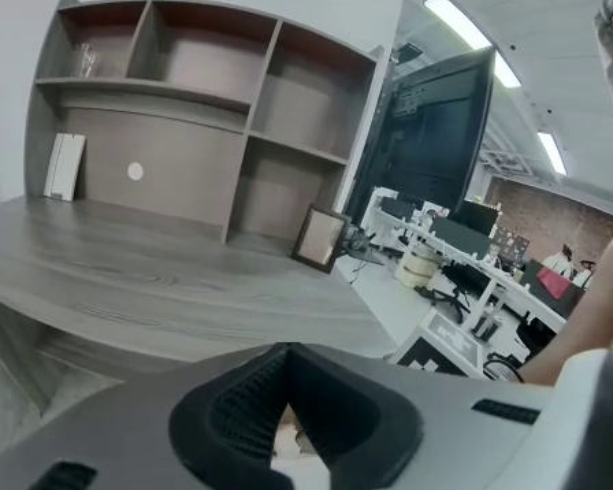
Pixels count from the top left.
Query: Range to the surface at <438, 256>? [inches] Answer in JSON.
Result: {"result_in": 102.6}
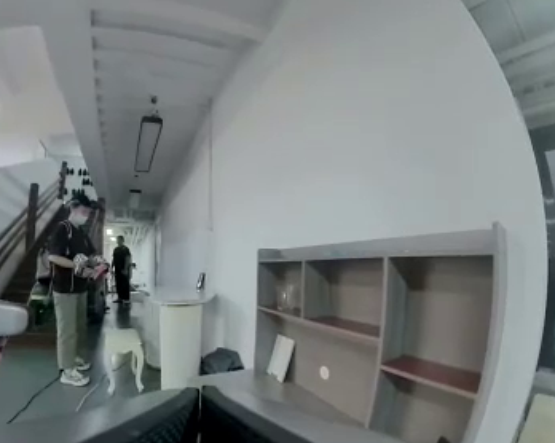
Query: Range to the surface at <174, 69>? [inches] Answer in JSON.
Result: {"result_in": 72.8}
